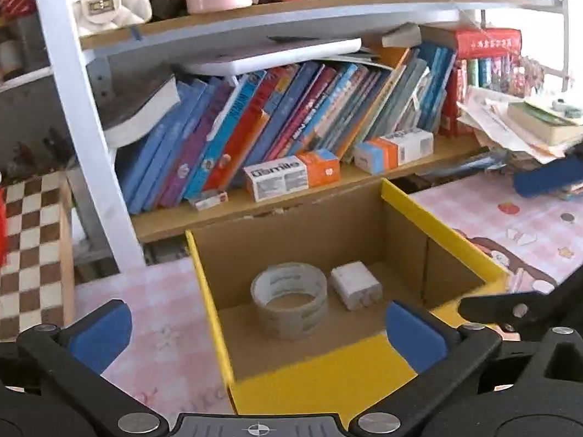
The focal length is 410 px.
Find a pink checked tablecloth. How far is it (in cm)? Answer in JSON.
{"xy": [155, 319], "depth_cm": 47.8}
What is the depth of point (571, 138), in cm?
52.4
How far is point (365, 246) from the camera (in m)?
0.493
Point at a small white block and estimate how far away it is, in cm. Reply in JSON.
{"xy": [355, 285], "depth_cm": 44.3}
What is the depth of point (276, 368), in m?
0.390
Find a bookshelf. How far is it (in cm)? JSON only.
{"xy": [314, 6], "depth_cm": 52.4}
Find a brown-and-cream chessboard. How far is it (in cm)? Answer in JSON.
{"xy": [25, 258], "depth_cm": 45.9}
